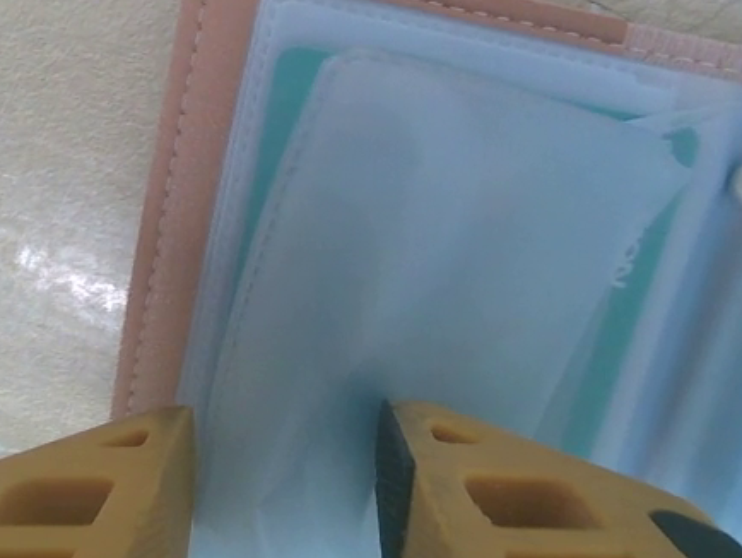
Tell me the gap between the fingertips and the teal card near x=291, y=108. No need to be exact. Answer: 2 inches
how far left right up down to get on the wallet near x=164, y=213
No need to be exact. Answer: 1 inch left and 1 inch up
